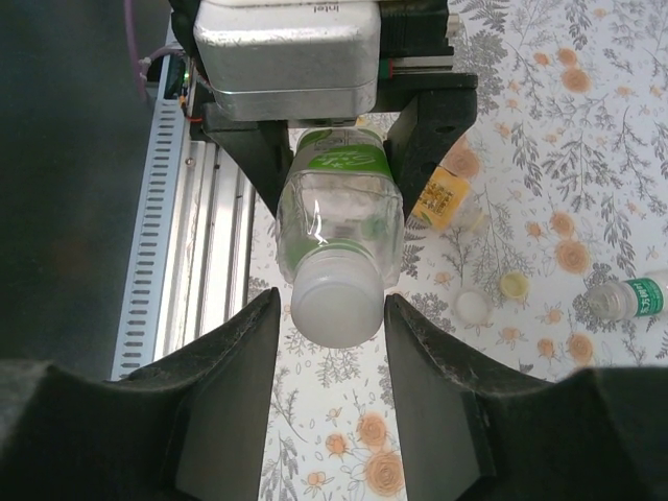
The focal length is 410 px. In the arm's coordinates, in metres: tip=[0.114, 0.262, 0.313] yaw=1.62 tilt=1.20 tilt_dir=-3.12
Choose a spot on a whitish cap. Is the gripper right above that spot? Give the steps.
Whitish cap: at (336, 305)
Where the gripper would land: (331, 301)
Gap right in the image ≈ 0.002 m
Gap up in the image ≈ -0.003 m
Image right, in the arm's axes = (cos(yaw), sin(yaw)) = (cos(1.62), sin(1.62)) = (-0.049, 0.999)
Image up, in the arm's axes = (-sin(yaw), cos(yaw)) = (-0.999, -0.049)
Move = gap right · image right + gap up · image up = 0.002 · (-0.049, 0.999) + (-0.003) · (-0.999, -0.049) = (0.003, 0.002) m
Goal = tip + move = (0.114, 0.262) + (0.003, 0.002) = (0.117, 0.264) m
Distance to move = √(0.003² + 0.002²) = 0.004 m
Lined up (within 0.02 m)? 0.004 < 0.02, so yes
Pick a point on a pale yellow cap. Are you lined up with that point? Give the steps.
Pale yellow cap: at (514, 285)
Where the gripper would land: (331, 301)
Gap right in the image ≈ 0.227 m
Gap up in the image ≈ 0.085 m
Image right, in the arm's axes = (cos(yaw), sin(yaw)) = (cos(1.62), sin(1.62)) = (-0.049, 0.999)
Image up, in the arm's axes = (-sin(yaw), cos(yaw)) = (-0.999, -0.049)
Move = gap right · image right + gap up · image up = 0.227 · (-0.049, 0.999) + 0.085 · (-0.999, -0.049) = (-0.096, 0.223) m
Goal = tip + move = (0.114, 0.262) + (-0.096, 0.223) = (0.018, 0.485) m
Distance to move = √((-0.096)² + 0.223²) = 0.243 m
Lined up (within 0.02 m)? 0.243 ≥ 0.02, so no
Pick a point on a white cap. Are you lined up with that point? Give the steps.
White cap: at (472, 305)
Where the gripper would land: (331, 301)
Gap right in the image ≈ 0.176 m
Gap up in the image ≈ 0.061 m
Image right, in the arm's axes = (cos(yaw), sin(yaw)) = (cos(1.62), sin(1.62)) = (-0.049, 0.999)
Image up, in the arm's axes = (-sin(yaw), cos(yaw)) = (-0.999, -0.049)
Move = gap right · image right + gap up · image up = 0.176 · (-0.049, 0.999) + 0.061 · (-0.999, -0.049) = (-0.070, 0.173) m
Goal = tip + move = (0.114, 0.262) + (-0.070, 0.173) = (0.044, 0.435) m
Distance to move = √((-0.070)² + 0.173²) = 0.187 m
Lined up (within 0.02 m)? 0.187 ≥ 0.02, so no
